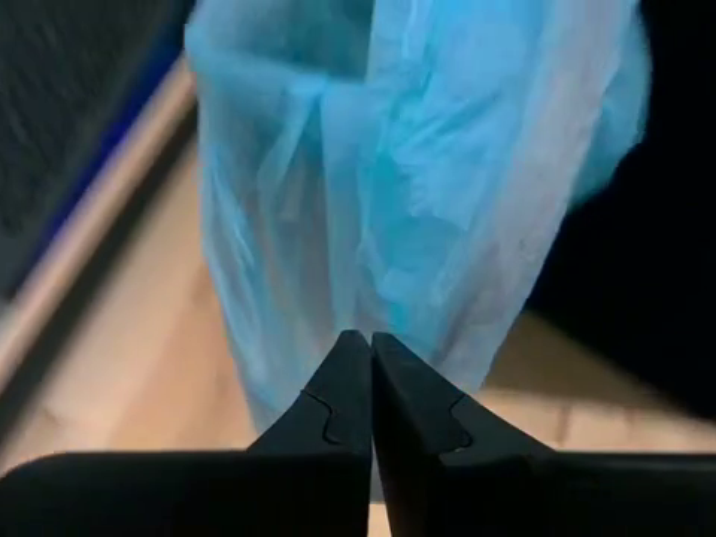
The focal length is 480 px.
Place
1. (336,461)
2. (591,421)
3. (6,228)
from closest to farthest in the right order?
(336,461) < (591,421) < (6,228)

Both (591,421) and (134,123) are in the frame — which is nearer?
(591,421)

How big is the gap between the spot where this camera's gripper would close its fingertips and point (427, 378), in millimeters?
29

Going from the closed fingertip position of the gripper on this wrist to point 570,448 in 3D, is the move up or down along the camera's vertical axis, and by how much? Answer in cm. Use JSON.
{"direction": "down", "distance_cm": 11.9}

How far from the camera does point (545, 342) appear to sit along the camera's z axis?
400mm

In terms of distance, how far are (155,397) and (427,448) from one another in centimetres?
29.6

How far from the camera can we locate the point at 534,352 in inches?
15.57

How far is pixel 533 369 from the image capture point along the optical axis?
391 millimetres

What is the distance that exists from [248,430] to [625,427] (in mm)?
298

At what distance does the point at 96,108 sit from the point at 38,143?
0.079 meters

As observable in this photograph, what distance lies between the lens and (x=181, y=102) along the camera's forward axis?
1.209ft

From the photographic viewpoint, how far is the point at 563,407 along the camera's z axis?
1.269 ft

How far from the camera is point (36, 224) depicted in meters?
0.510

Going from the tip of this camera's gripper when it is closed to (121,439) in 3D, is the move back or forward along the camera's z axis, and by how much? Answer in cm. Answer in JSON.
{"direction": "forward", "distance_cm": 19.2}

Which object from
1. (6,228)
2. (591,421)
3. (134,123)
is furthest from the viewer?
(134,123)

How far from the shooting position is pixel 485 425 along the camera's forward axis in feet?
0.215

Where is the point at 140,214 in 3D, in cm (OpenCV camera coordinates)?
(-16.0, -4.0, 34.7)

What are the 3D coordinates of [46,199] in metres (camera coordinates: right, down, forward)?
(-0.349, -0.078, 0.521)

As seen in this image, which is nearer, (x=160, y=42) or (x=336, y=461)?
(x=336, y=461)

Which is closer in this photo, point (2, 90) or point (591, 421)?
point (591, 421)

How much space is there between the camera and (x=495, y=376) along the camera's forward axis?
38.2 cm

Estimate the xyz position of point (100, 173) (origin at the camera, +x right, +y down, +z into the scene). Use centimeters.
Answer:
(-30.0, -11.1, 54.7)

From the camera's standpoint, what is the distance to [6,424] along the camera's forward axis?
0.281 m

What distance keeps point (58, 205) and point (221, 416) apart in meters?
0.360

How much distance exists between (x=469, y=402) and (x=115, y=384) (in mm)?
302

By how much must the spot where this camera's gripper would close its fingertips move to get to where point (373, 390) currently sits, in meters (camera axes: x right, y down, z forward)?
(-0.001, 0.002, -0.022)

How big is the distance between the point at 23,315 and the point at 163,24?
48.6 centimetres
